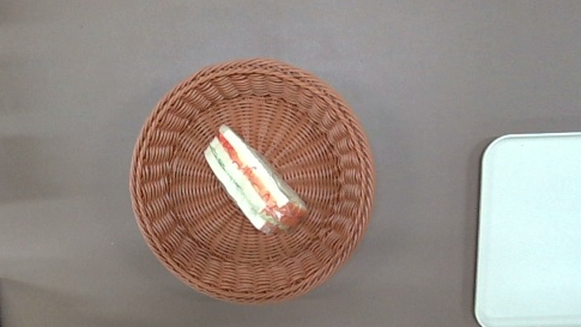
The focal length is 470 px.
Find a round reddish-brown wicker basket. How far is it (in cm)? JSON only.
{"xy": [167, 231], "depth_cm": 59.5}
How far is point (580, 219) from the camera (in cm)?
60.5
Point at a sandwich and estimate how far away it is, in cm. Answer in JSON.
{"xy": [253, 181], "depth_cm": 50.7}
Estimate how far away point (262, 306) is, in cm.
64.3
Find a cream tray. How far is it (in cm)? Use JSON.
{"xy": [562, 231], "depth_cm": 60.8}
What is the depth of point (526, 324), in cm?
63.3
